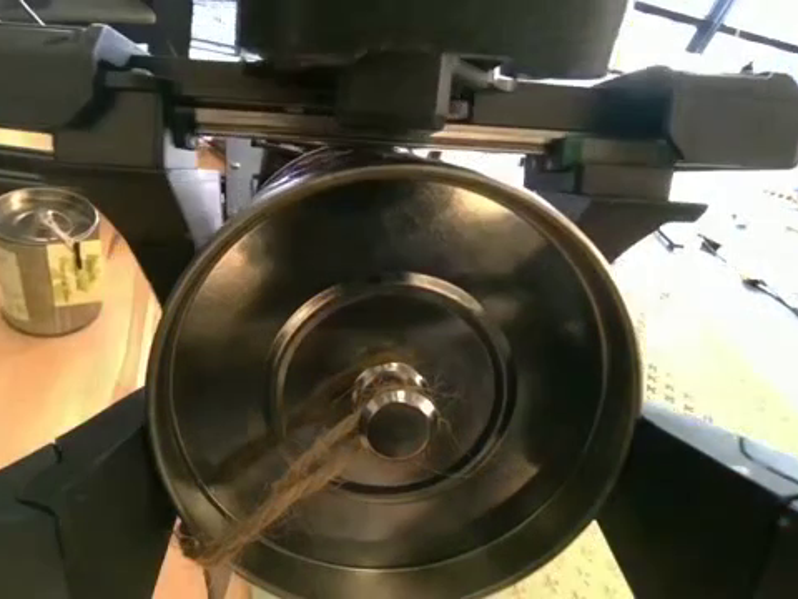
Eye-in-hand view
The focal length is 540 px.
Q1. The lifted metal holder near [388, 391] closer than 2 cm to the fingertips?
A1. no

